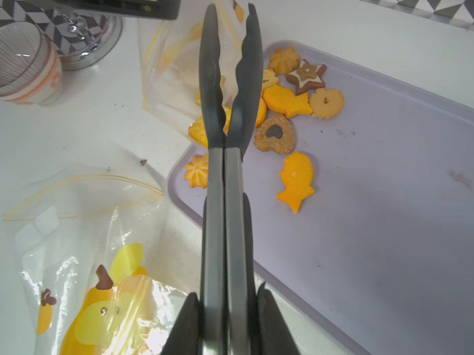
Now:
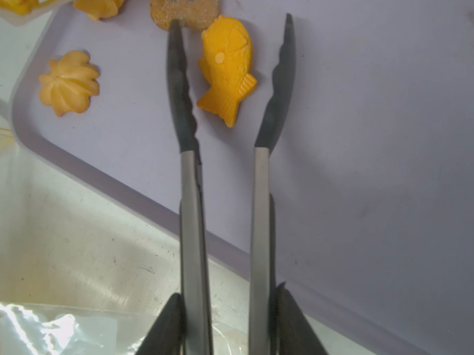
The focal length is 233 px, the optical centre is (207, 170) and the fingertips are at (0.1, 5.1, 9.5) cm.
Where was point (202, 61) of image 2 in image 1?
[282, 173]
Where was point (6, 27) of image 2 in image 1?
[168, 132]
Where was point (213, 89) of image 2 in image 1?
[287, 190]
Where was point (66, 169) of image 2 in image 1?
[194, 220]
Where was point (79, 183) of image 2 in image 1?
[200, 230]
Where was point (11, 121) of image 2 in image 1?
[166, 187]
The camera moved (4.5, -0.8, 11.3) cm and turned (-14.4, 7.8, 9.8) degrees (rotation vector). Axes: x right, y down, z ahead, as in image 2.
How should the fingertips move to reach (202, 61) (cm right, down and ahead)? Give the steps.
Same point in image 1: (282, 173)
Lens distortion: small, but non-square pixels can throw off triangulation
Depth by eye ≈ 15.2 cm
Right of the camera ≈ -0.4 cm
Down from the camera ≈ -6.6 cm
From the fingertips = (right, down, depth) − fingertips = (-0.4, -6.6, 15.2) − (0.1, 5.1, 9.5) = (-0.5, -11.7, 5.7) cm
Would closing now pinch that exact spot? no
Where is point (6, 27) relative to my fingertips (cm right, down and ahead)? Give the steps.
Same point in image 1: (168, 132)
Lens distortion: small
Without the rotation = (168, 132) rotated by (14.4, -7.8, -9.8) degrees = (118, 77)
Disparity in x = 118 − 6 = 112 px
Pixels from centre = 118 − 207 = -89 px
Depth = (focal length × move right − pixels from centre × move ahead) ÷ disparity = (233 × 4.5 − (-89) × 11.3) ÷ 112 = (1048.5 − (-1005.7)) ÷ 112 = 2054.2 ÷ 112 = 18.3 cm
Right of the camera ≈ -15.9 cm
Down from the camera ≈ -10.5 cm
From the fingertips = (right, down, depth) − fingertips = (-15.9, -10.5, 18.3) − (0.1, 5.1, 9.5) = (-16.0, -15.6, 8.8) cm
Would closing now pinch that exact spot? no
